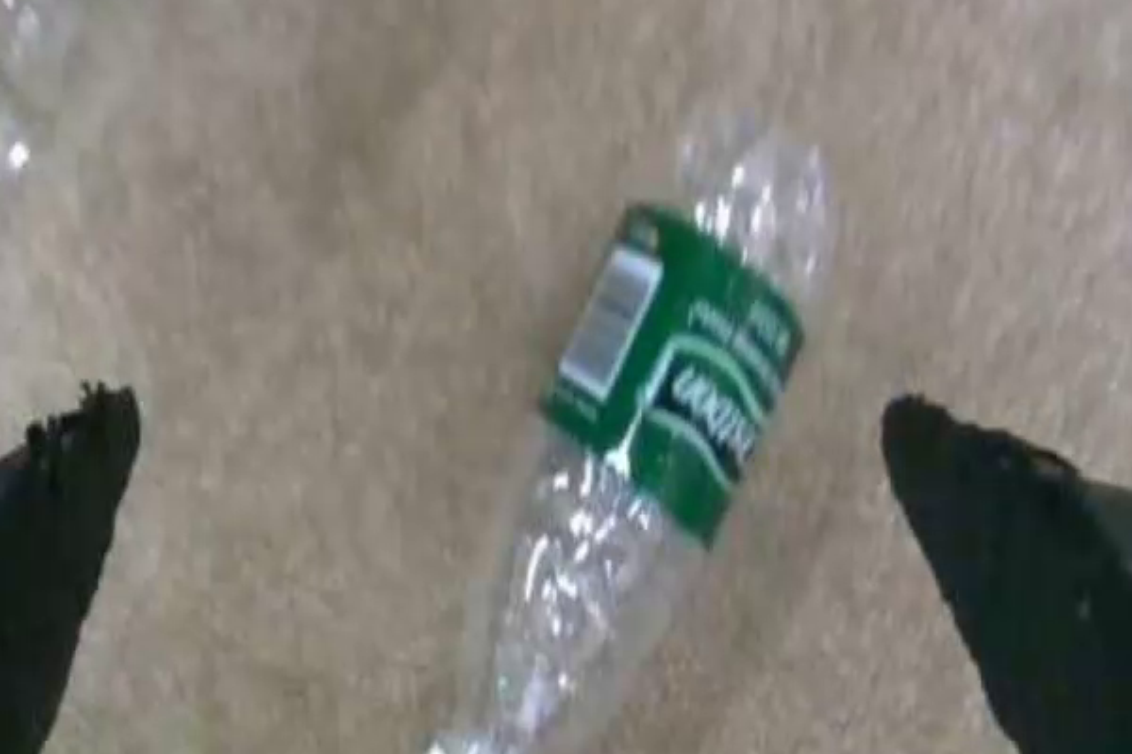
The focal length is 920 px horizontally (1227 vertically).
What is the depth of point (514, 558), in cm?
26.8
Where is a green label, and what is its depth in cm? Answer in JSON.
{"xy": [680, 355], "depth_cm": 24.5}
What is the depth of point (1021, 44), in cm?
30.5
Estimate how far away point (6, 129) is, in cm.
35.8
